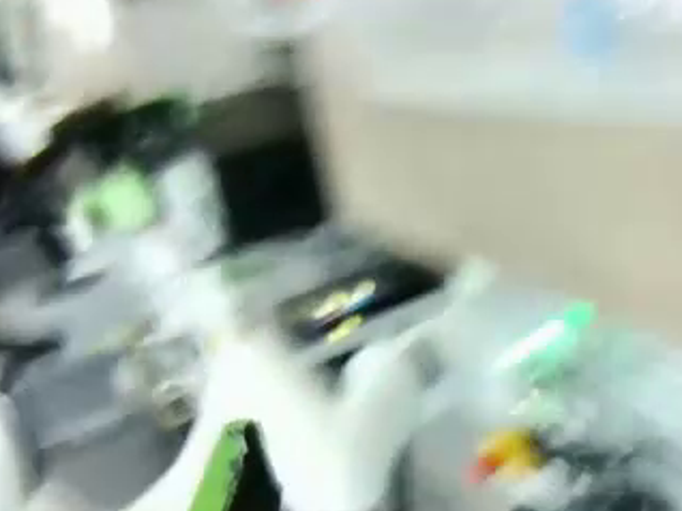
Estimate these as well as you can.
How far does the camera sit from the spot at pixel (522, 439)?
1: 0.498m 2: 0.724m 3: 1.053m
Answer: 3
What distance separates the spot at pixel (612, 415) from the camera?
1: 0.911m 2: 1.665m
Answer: 1
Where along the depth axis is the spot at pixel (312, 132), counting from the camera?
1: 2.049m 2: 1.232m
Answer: 1
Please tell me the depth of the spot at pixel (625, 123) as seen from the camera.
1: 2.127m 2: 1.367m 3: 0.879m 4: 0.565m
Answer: 4
